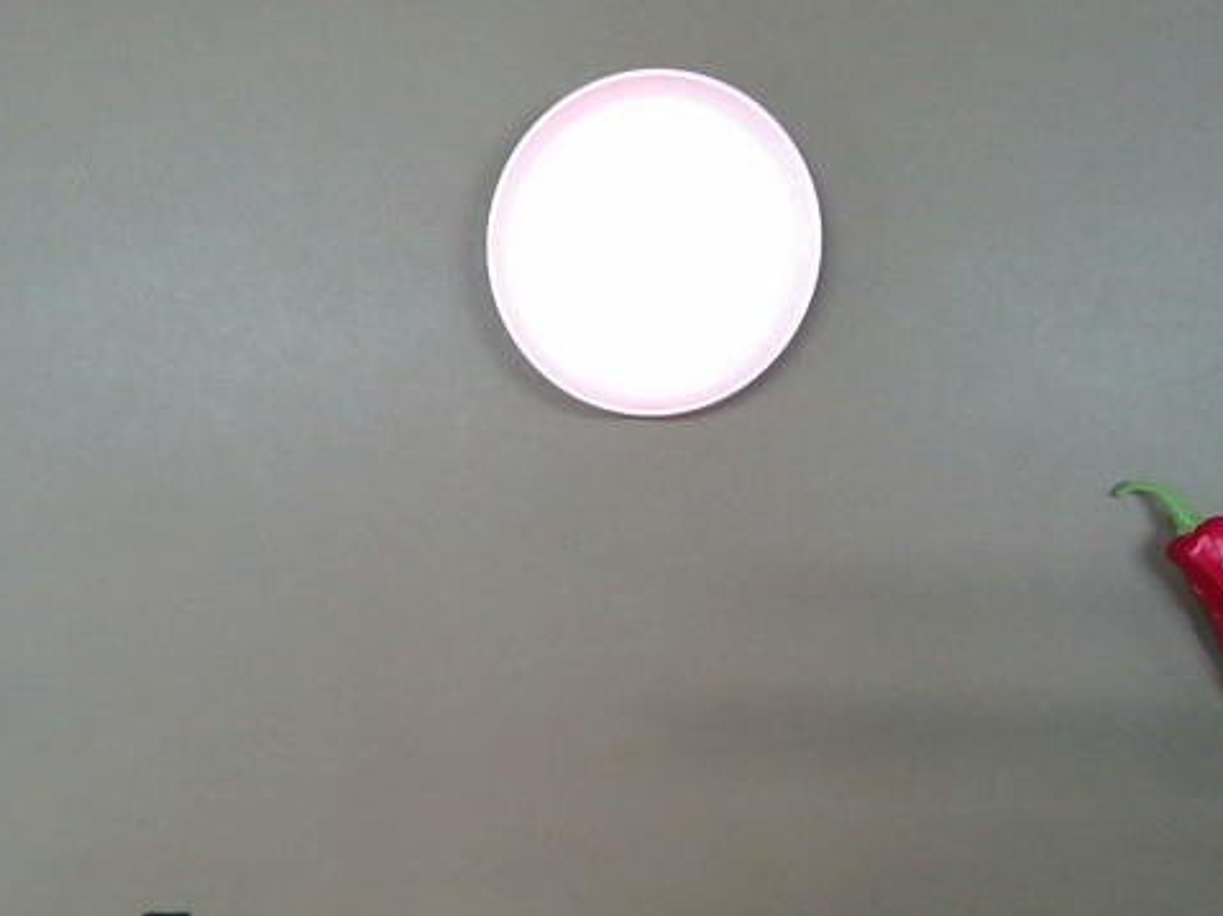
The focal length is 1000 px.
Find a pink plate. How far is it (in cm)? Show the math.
Position in the image: (653, 241)
Endpoints: (654, 70), (654, 415)
Apparent size = 415 − 70 = 345 px
Actual size ≈ 19.7 cm
Depth = focal length × actual size / apparent size = 1000 × 19.7 / 345 = 57.1 cm
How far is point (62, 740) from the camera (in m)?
0.677
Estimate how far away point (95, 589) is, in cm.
65.9
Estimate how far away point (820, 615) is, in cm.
64.4
